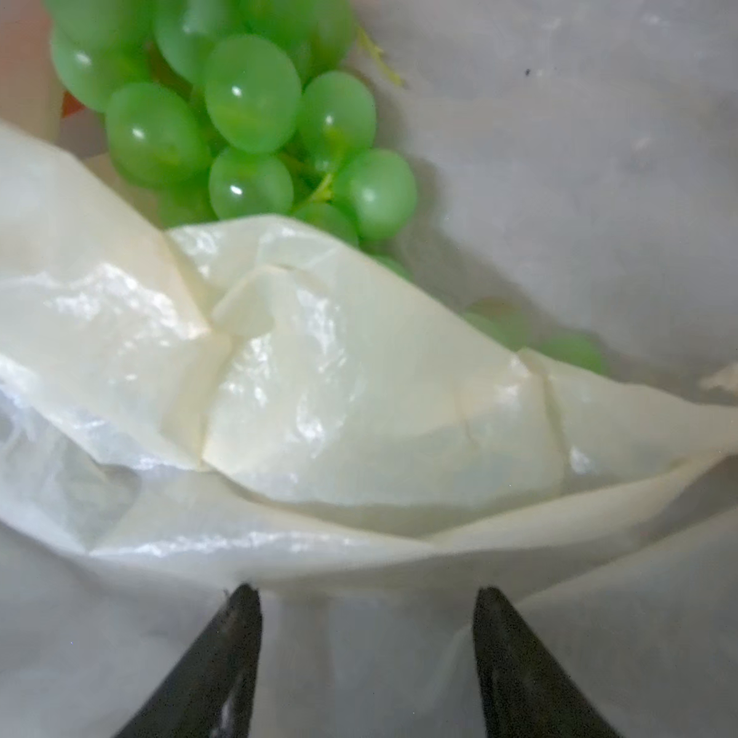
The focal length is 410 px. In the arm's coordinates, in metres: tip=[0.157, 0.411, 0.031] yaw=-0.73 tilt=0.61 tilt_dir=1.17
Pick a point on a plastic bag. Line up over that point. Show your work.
Plastic bag: at (687, 239)
Going straight down, the gripper lands at: (381, 571)
Offset right in the picture: about 0.081 m
Offset up in the picture: about 0.082 m
Picture right, in the arm's axes = (cos(yaw), sin(yaw)) = (cos(-0.73), sin(-0.73)) = (0.745, -0.667)
Picture up, in the arm's axes = (-sin(yaw), cos(yaw)) = (0.667, 0.745)
Move = offset right * picture right + offset up * picture up = 0.081 * (0.745, -0.667) + 0.082 * (0.667, 0.745) = (0.115, 0.007) m
Goal = tip + move = (0.157, 0.411) + (0.115, 0.007) = (0.272, 0.418) m
Length of the move = sqrt(0.115^2 + 0.007^2) = 0.115 m
Lined up already (within 0.02 m)? 0.115 >= 0.02, so no
